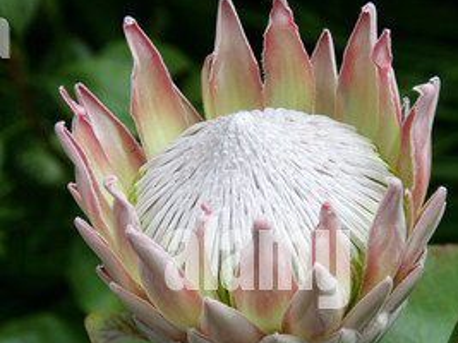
[request] Judge whether the king protea bloom lies more than 300 mm away from the camera.
A: Yes B: No
[reply] A
[request] Judge whether the white inner florets lies more than 900 mm away from the camera.
A: Yes B: No
[reply] B
[request] Judge whether pixel 290,67 lies more than 1000 mm away from the camera.
A: Yes B: No
[reply] B
[request] Judge whether pixel 278,119 lies more than 200 mm away from the camera.
A: Yes B: No
[reply] A
